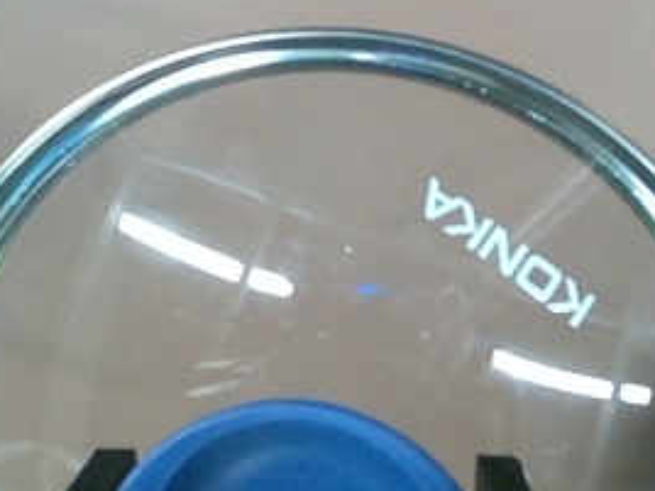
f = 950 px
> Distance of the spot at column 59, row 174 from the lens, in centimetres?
about 18.7cm
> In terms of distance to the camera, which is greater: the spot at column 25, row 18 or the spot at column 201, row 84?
the spot at column 25, row 18
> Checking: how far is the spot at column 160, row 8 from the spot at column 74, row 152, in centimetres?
about 29.3cm
